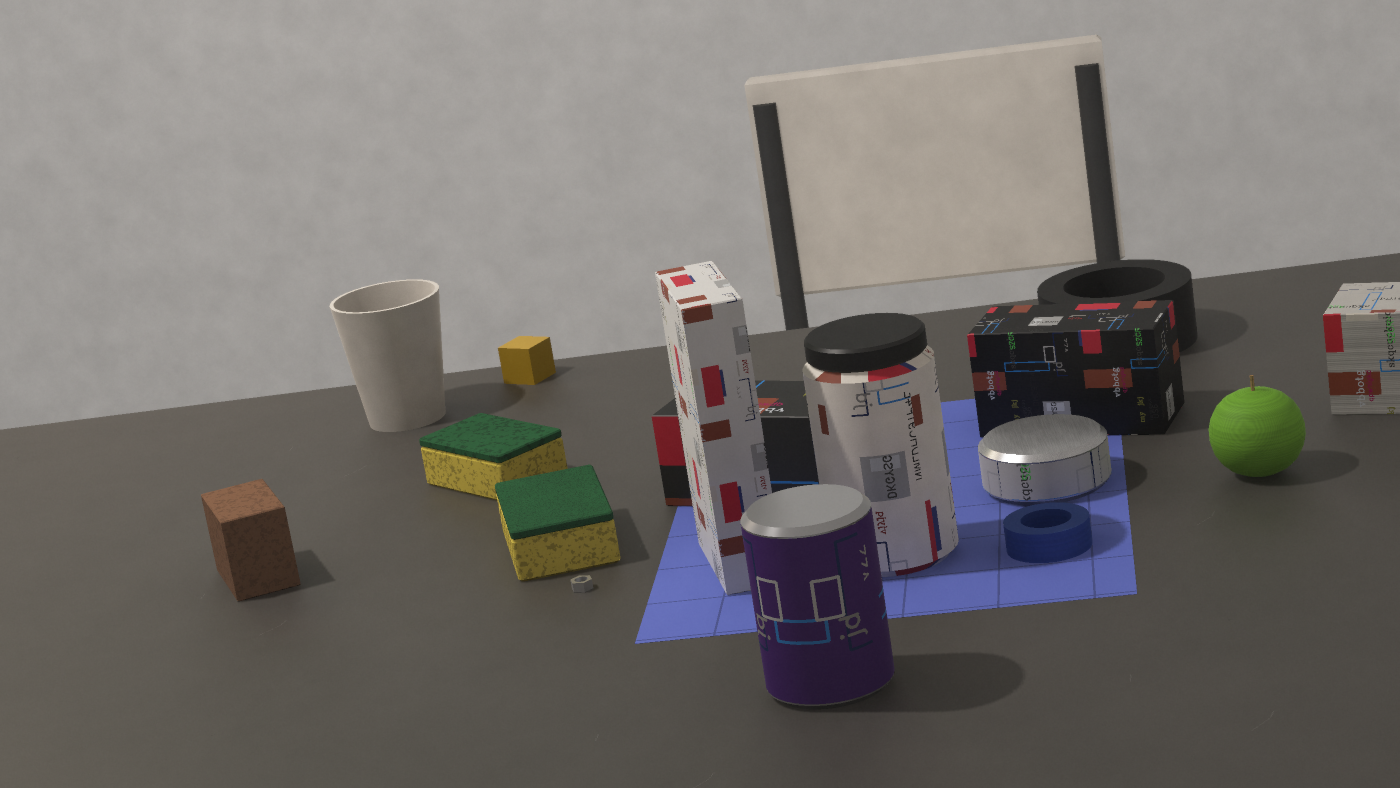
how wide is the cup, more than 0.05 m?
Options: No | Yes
Yes
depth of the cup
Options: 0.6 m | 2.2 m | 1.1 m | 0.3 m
2.2 m
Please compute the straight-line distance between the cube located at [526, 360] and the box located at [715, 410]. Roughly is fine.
0.5 m.
